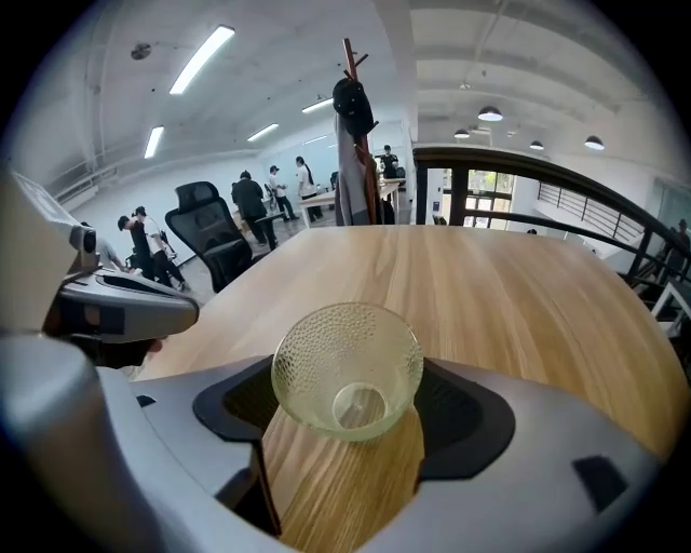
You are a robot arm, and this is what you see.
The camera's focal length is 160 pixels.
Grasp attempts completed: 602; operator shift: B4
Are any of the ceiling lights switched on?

Yes, some of the ceiling lights are on.

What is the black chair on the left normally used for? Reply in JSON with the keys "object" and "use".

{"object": "black chair", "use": "sitting on"}

Which is farther from the spot the photo was taken from, the surface at (462,171) or the coat stand at (355,142)?

the coat stand at (355,142)

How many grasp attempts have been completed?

602 grasp attempts have been completed.

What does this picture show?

A gripper is around a clear textured glass bowl at a wooden table, with several people standing in the bright room behind it.

